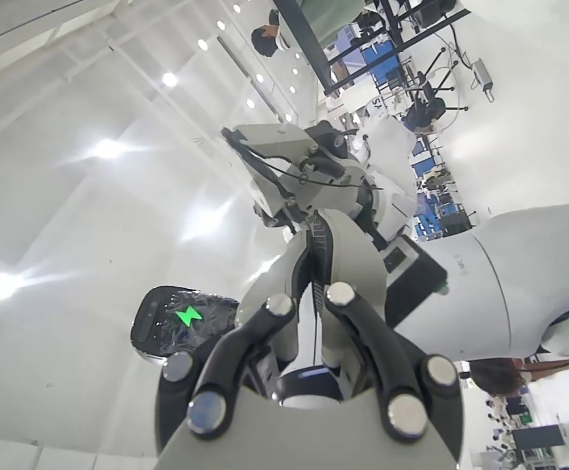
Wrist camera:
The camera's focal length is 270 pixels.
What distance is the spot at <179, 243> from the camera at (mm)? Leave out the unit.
3576
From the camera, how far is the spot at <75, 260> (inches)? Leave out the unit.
109.0
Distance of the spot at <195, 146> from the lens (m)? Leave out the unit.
4.072
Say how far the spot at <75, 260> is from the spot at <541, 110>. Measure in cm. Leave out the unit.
398.2
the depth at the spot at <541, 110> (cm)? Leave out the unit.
145.0
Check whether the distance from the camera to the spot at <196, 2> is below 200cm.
No
